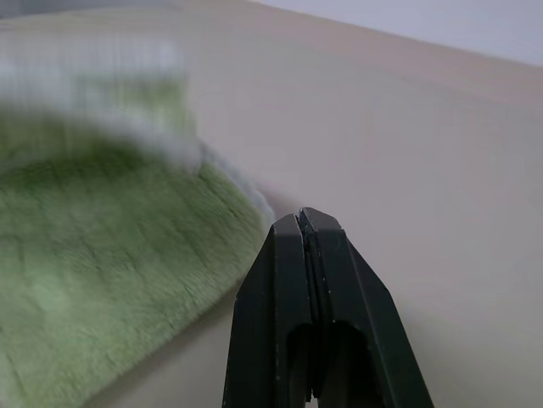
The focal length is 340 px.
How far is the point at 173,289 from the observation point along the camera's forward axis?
0.112 m

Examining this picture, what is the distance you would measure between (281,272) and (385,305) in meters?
0.020

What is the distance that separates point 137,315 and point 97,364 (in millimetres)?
17

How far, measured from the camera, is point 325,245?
2.80 inches

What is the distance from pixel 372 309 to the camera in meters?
0.061

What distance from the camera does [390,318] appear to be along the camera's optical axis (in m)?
0.061

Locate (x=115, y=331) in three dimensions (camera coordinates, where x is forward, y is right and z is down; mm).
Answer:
(102, -47, 39)

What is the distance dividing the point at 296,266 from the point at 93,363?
0.235ft

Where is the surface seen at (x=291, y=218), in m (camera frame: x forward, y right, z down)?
(0.085, 0.006, 0.004)

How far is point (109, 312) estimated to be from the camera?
4.20 inches

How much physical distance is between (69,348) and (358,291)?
0.088 meters

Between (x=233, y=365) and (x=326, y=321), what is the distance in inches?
0.69

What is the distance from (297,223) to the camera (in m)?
0.084

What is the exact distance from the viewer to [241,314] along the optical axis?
61 millimetres

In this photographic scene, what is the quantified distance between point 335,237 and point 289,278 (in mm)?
15

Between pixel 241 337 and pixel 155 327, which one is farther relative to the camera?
pixel 155 327

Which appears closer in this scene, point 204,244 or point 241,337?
point 241,337

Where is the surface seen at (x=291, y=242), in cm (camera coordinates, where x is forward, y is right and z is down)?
(7.3, 0.5, 0.8)

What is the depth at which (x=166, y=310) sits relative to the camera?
0.107 meters

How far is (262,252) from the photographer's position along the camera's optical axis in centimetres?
7.3
